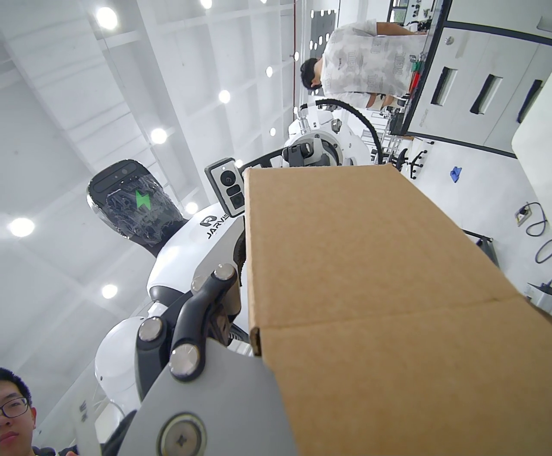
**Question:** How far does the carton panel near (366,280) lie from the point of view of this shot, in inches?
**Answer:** Around 2.7 in.

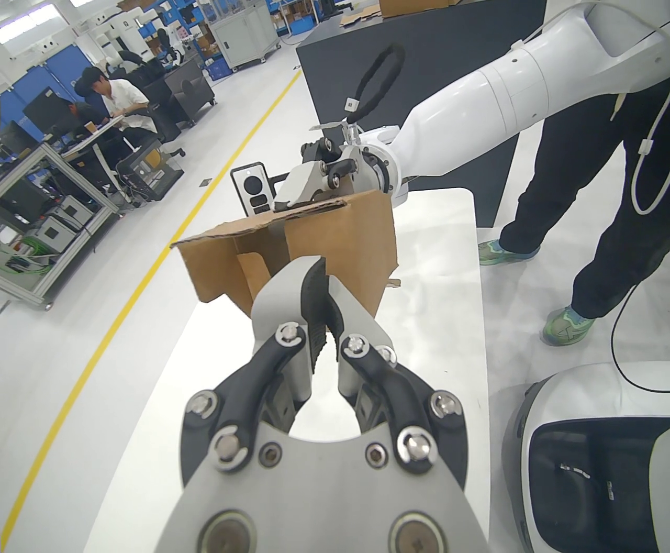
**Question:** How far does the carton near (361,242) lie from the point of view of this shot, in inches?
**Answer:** Around 5.4 in.

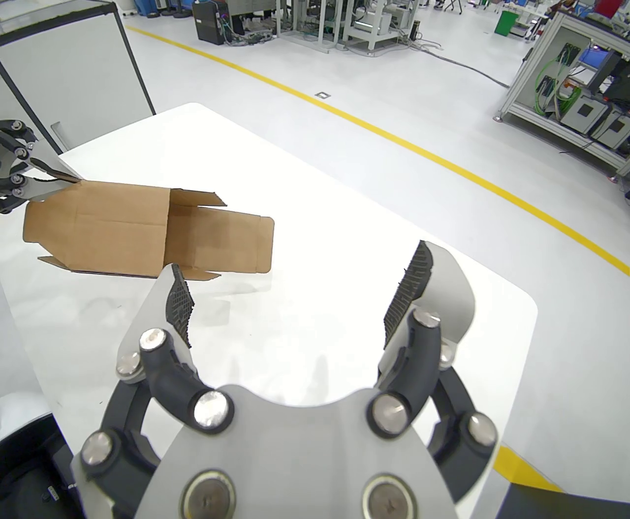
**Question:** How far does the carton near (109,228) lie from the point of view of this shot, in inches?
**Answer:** Around 8.4 in.

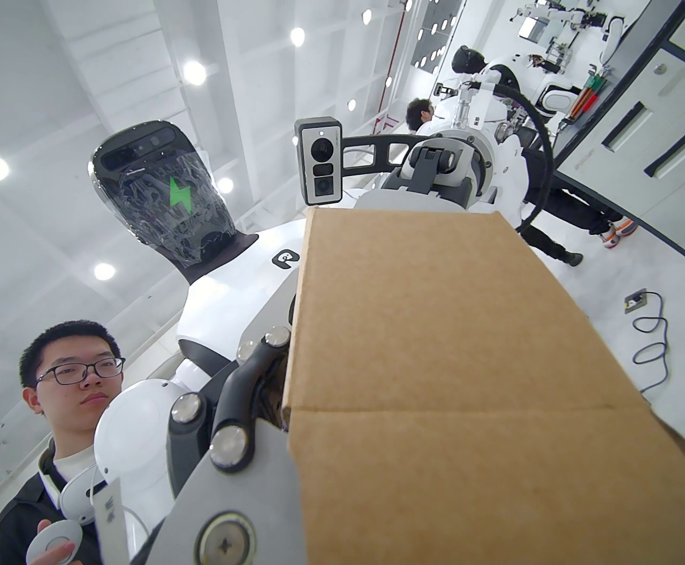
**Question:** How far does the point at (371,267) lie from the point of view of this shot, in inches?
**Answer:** Around 3.3 in.

